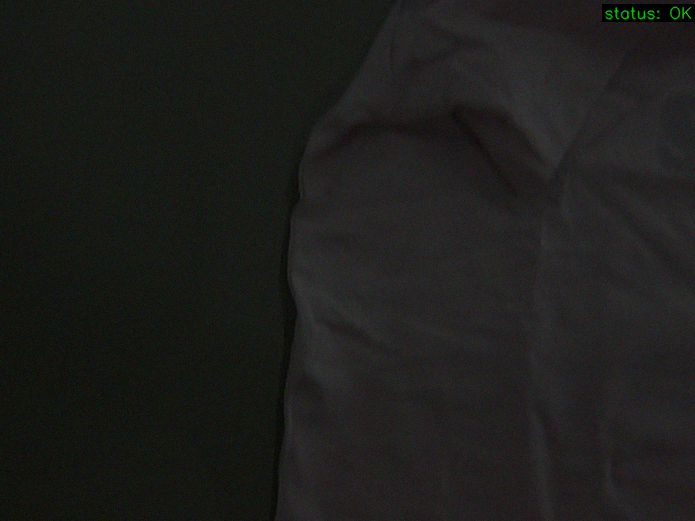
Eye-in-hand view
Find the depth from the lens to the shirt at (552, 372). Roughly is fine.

Roughly 30 centimetres

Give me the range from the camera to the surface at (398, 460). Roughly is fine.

Roughly 29 centimetres

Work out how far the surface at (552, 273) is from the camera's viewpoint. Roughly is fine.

Roughly 31 centimetres

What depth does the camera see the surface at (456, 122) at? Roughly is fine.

Roughly 31 centimetres

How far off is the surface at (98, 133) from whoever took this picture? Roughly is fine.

Roughly 30 centimetres

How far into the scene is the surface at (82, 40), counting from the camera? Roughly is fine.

Roughly 31 centimetres

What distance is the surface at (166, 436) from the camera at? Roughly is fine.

Roughly 29 centimetres

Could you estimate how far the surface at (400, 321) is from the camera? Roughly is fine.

Roughly 30 centimetres

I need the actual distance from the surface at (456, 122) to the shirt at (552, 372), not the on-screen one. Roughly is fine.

Roughly 11 centimetres

